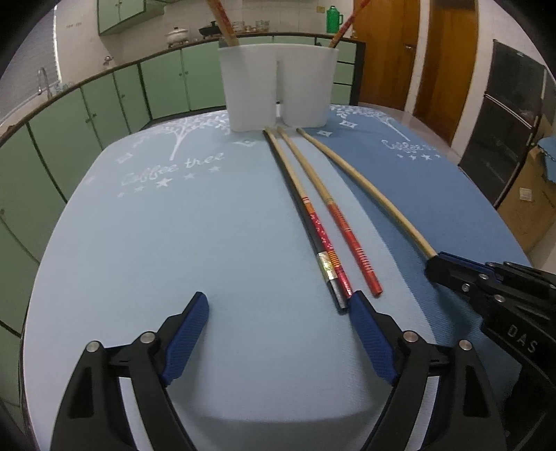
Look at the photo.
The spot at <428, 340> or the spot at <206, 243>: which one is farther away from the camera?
the spot at <206, 243>
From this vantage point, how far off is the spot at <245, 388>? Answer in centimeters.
8.8 cm
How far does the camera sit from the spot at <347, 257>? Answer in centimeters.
13.9 cm
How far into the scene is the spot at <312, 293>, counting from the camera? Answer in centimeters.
12.3 cm
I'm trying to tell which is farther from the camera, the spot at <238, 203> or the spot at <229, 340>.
the spot at <238, 203>
